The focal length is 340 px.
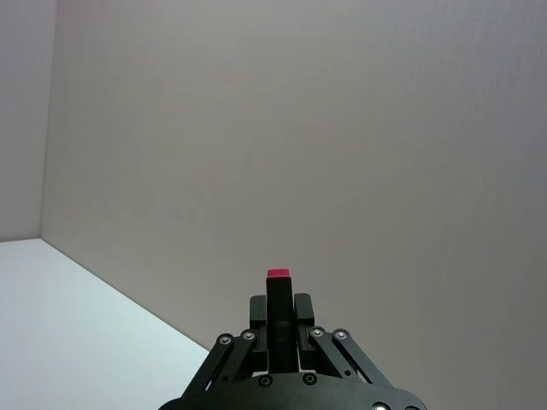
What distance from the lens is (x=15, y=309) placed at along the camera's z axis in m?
0.46

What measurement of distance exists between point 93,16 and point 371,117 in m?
0.51

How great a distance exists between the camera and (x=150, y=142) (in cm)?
49.9

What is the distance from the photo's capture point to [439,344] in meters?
0.31

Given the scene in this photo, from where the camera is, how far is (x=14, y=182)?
0.61m

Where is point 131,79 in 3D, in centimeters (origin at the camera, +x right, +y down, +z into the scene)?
(-21.6, -19.4, 51.6)

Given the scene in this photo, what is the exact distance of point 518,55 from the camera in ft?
0.85

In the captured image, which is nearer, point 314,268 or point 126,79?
point 314,268

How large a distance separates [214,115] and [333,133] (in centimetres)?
16.7

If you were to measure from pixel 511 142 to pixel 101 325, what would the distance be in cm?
51.6

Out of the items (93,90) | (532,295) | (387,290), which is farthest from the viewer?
(93,90)

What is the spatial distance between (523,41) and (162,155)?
42.4 cm

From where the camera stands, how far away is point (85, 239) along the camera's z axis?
62.2cm

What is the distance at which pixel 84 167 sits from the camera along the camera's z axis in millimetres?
607

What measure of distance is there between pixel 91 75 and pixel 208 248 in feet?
1.23

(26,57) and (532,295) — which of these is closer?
(532,295)

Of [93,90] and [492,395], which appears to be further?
[93,90]

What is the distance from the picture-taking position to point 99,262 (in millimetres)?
603

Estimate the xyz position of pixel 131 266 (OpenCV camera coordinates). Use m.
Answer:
(-0.230, 0.101, 0.551)

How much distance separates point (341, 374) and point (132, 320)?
43.9 cm

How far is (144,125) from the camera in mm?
503

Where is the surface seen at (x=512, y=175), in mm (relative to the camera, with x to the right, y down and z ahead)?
(194, -24, 268)

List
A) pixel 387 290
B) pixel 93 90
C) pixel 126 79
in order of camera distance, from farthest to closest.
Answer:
pixel 93 90, pixel 126 79, pixel 387 290
